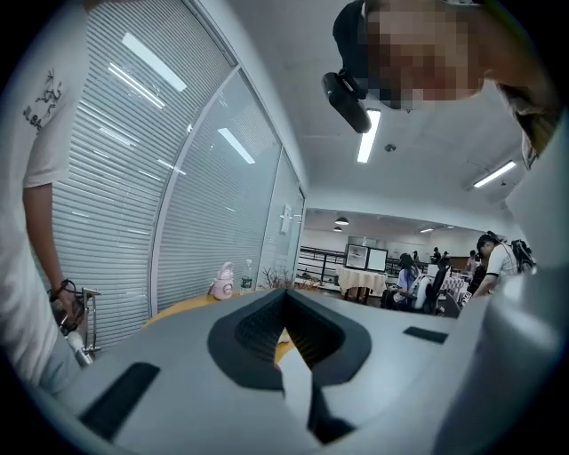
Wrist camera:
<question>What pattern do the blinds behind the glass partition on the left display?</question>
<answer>Horizontal stripes</answer>
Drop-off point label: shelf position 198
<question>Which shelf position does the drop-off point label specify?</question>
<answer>The label specifies shelf position 198.</answer>
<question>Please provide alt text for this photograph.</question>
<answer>A wide-angle view from a gripper shows a bright indoor room with a glass partition and several people.</answer>
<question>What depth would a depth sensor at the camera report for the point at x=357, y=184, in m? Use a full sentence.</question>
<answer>Looking through the camera, the point at x=357, y=184 is about 3.45 metres away.</answer>
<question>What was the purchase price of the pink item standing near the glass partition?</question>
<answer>The photo cannot show this.</answer>
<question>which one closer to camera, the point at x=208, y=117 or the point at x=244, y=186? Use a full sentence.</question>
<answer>Of the point at x=208, y=117 and the point at x=244, y=186, the shallower in depth is the point at x=208, y=117.</answer>
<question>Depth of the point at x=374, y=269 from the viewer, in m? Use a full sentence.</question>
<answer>The camera is separated from the point at x=374, y=269 by 2.24 metres.</answer>
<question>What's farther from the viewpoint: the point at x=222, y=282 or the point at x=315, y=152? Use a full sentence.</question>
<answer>In this photo, of the point at x=222, y=282 and the point at x=315, y=152, the more distant one is the point at x=315, y=152.</answer>
